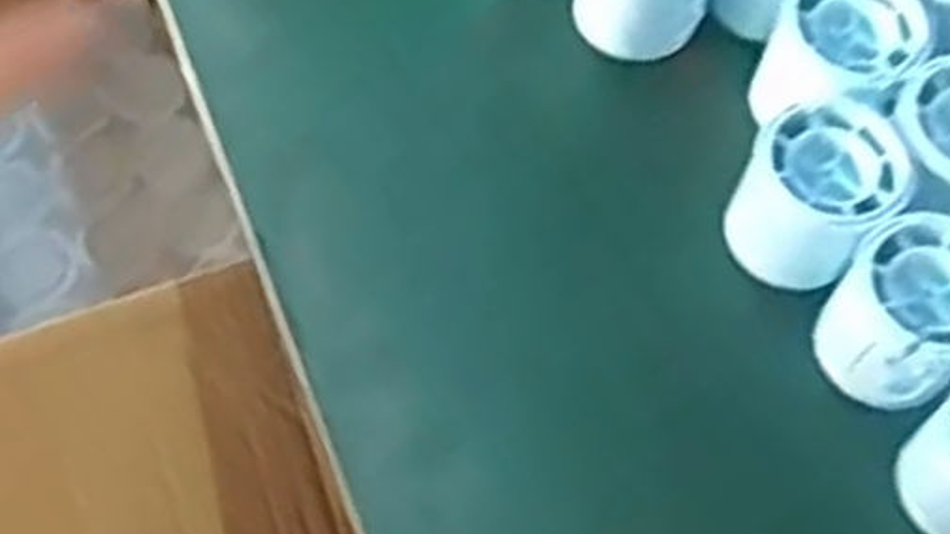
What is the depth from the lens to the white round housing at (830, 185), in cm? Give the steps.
Edge pixels: (883, 117), (739, 268)
Real size parallel to the image plane: about 7.8 cm
Size in the image = sqrt((883 - 739)^2 + (268 - 117)^2) = 209 px
Focal length: about 1390 px
Depth = focal length * real size / size in the image = 1390 * 7.8 / 209 = 51.9 cm
